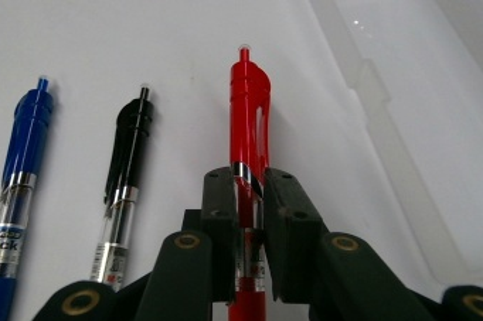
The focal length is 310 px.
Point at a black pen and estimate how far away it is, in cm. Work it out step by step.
Position in the image: (128, 152)
Opposite edges: (107, 183), (138, 188)
Apparent size = √((138 − 107)² + (188 − 183)²) = 31 px
Actual size ≈ 1.3 cm
Distance from the camera = focal length × actual size ÷ apparent size = 310 × 1.3 ÷ 31 = 13.0 cm
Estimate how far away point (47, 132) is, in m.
0.150
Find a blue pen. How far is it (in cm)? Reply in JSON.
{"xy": [21, 149], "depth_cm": 13.7}
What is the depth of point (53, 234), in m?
0.131
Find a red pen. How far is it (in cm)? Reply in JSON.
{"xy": [247, 113], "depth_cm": 10.2}
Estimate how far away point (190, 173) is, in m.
0.139
